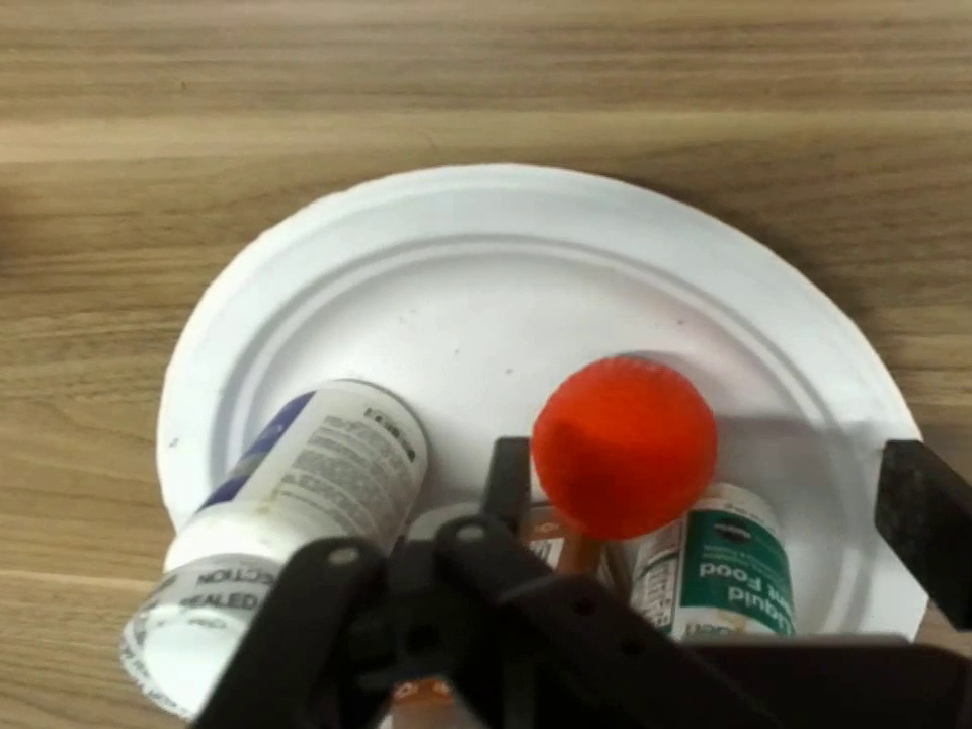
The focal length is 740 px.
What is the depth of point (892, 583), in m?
0.20
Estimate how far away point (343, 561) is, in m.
0.11
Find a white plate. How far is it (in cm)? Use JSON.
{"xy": [456, 279], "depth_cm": 19.2}
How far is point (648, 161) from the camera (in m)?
0.17
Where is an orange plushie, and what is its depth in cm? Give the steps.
Pixel: (622, 438)
Endpoints: (546, 493), (702, 399)
Apparent span = √((702 - 546)² + (493 - 399)²) = 182 px
True span ≈ 4.4 cm
Distance from the camera = focal length · true span / apparent span = 740 · 4.4 / 182 = 17.9 cm
